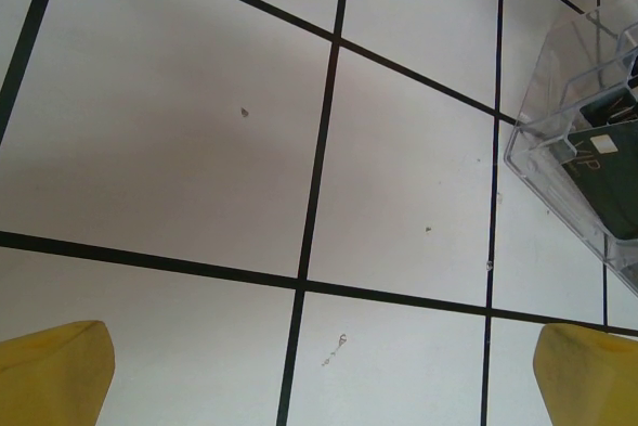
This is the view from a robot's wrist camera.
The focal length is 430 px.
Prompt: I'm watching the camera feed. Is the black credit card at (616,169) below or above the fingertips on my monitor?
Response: above

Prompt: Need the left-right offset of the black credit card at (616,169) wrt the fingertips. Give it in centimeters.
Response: 14.0 to the right

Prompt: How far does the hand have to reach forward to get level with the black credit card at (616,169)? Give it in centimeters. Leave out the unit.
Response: 11.6

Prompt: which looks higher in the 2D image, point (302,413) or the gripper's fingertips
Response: the gripper's fingertips

